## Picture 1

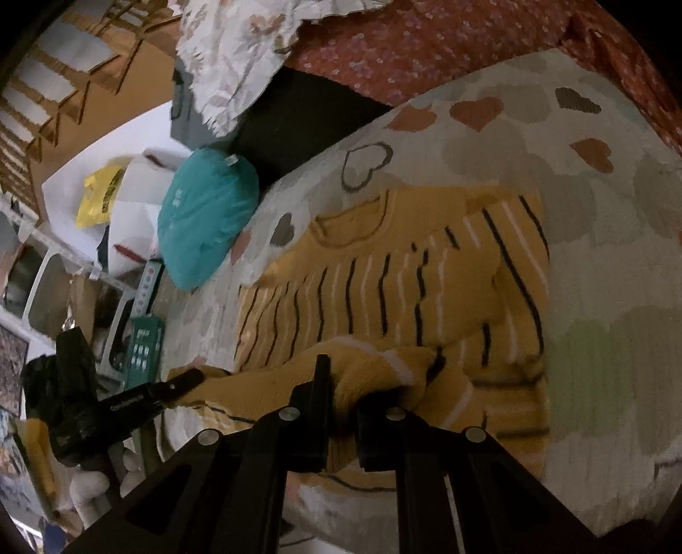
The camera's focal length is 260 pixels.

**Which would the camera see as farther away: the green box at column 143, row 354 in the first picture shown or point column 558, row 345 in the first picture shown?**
The green box at column 143, row 354 in the first picture shown

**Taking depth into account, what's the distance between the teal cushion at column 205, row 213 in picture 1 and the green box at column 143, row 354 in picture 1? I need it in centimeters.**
46.0 centimeters

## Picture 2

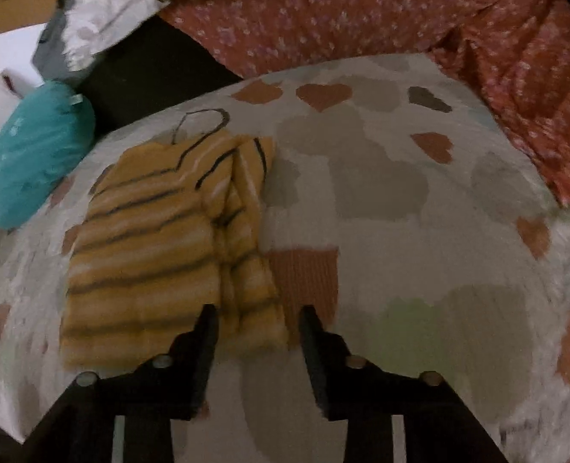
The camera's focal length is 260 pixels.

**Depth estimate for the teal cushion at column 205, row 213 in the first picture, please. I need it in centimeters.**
54.3 centimeters

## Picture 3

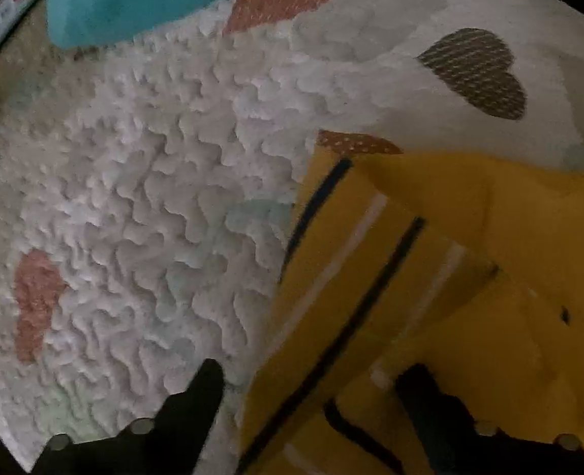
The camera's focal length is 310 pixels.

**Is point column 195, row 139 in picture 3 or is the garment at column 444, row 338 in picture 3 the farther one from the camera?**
Point column 195, row 139 in picture 3

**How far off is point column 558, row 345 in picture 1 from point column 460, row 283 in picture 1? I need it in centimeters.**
10.3 centimeters

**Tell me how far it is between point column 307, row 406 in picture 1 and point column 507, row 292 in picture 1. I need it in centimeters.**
17.6 centimeters

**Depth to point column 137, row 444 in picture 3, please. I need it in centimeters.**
6.1 centimeters

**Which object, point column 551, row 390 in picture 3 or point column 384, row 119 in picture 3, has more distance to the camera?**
Point column 384, row 119 in picture 3

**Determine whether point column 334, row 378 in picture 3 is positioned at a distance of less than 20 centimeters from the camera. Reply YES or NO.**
YES

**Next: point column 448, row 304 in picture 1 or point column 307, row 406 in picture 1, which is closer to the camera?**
Point column 307, row 406 in picture 1

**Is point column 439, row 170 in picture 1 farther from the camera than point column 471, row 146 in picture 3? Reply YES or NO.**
YES

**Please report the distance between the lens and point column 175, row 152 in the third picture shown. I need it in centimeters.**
18.5 centimeters

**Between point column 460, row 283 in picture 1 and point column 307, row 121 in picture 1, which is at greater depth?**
Point column 307, row 121 in picture 1

